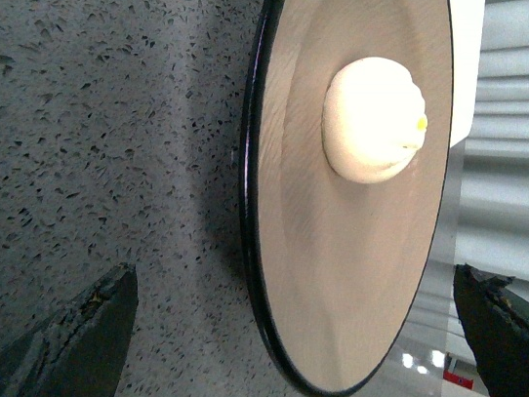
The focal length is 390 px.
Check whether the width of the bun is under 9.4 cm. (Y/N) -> Y
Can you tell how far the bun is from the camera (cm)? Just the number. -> 16.0
